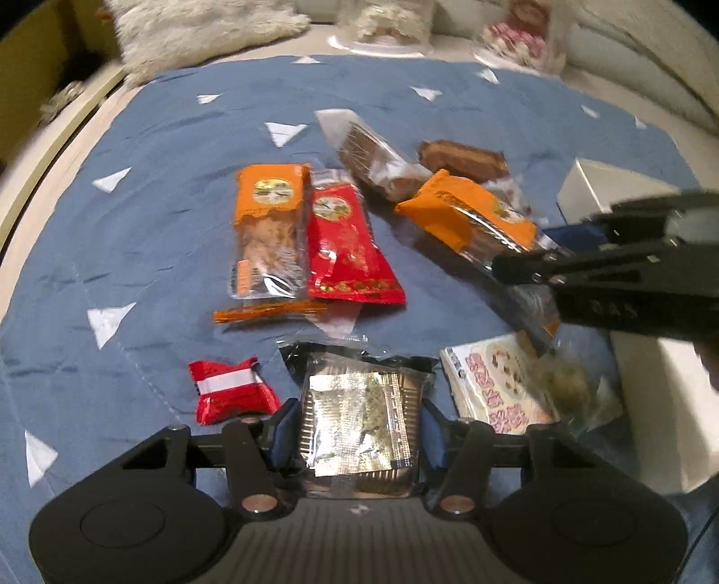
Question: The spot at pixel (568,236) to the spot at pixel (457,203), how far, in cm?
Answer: 7.5

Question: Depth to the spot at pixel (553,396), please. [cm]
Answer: 18.3

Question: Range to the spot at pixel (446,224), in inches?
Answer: 7.9

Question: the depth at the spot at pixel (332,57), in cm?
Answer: 36.7

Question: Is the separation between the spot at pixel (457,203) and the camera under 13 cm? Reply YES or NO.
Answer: NO

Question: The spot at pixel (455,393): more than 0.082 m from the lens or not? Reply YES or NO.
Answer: YES

